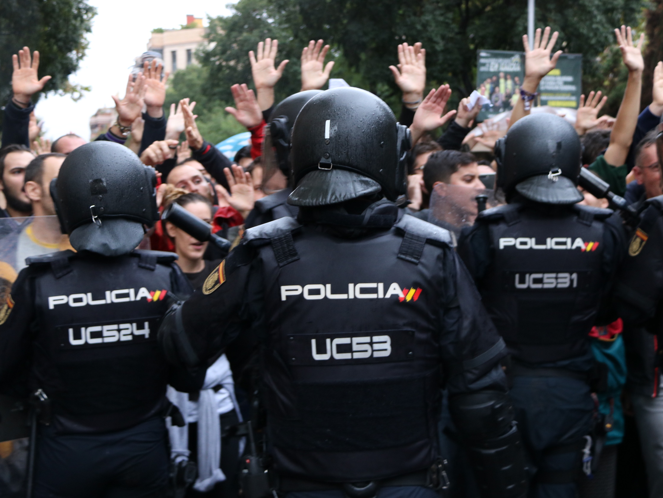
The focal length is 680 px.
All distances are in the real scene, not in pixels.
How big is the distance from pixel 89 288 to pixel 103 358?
10.9 inches

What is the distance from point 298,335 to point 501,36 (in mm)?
19297

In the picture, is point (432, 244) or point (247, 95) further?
point (247, 95)

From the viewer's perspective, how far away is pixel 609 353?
3873 mm

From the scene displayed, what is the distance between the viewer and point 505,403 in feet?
7.43

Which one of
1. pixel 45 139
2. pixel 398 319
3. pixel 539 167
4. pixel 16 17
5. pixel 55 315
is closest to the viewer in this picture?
pixel 398 319

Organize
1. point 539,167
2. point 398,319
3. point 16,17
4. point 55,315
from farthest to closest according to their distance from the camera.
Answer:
point 16,17, point 539,167, point 55,315, point 398,319

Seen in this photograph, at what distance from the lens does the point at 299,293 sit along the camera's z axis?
215cm

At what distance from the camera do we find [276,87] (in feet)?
68.0

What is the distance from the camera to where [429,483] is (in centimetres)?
221

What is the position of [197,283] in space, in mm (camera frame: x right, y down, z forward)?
(-740, 190, 3766)

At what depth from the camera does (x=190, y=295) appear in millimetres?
2773

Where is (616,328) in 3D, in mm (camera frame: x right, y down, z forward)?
(1648, 459, 3963)

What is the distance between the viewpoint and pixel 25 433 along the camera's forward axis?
2962mm

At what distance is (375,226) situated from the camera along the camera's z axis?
2207 millimetres

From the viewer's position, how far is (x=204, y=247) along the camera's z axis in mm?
3914

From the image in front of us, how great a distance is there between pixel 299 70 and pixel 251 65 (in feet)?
57.1

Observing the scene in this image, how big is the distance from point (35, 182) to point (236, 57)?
21965mm

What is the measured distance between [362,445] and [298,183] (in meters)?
0.88

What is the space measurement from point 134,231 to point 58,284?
37 cm

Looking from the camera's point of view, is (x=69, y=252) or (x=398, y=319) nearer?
(x=398, y=319)

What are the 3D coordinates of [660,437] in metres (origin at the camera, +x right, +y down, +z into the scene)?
(1.81, 1.03, 3.77)

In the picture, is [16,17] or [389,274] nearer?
[389,274]
